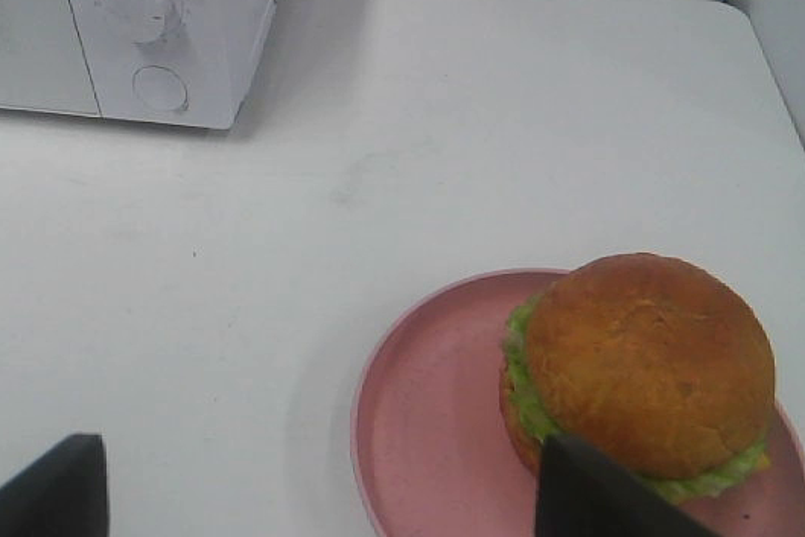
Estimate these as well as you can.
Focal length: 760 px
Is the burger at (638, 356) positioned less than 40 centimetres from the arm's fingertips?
Yes
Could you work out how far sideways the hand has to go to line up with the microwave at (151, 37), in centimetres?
Left by 9.5 centimetres
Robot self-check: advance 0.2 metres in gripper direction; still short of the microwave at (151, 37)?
Yes
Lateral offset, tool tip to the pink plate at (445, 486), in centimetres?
Right by 6.0 centimetres
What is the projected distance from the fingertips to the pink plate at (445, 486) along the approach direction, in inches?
Around 7.9 inches
